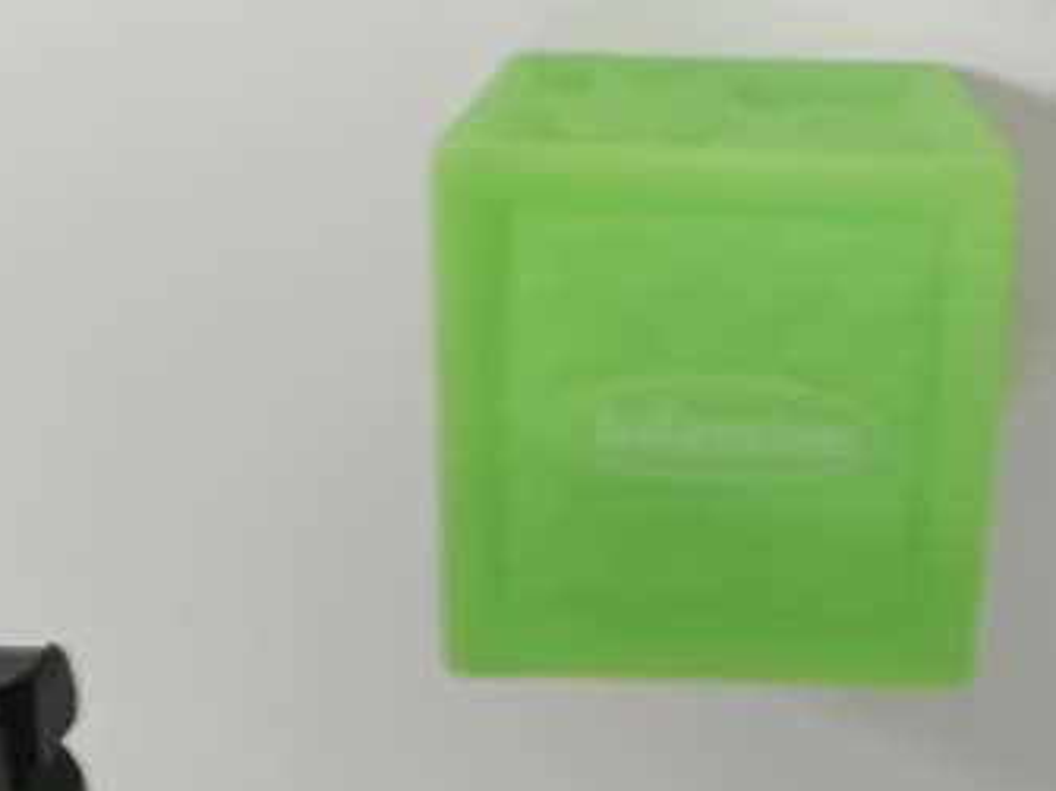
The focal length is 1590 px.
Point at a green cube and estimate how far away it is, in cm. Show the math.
Position in the image: (726, 275)
Edges: (441, 362), (1005, 375)
Size in pixels = sqrt((1005 - 441)^2 + (375 - 362)^2) = 564 px
True size: about 5.4 cm
Depth = focal length * true size / size in pixels = 1590 * 5.4 / 564 = 15.2 cm
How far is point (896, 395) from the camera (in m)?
0.15
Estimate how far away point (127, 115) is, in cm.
19.7
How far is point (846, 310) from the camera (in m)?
0.15
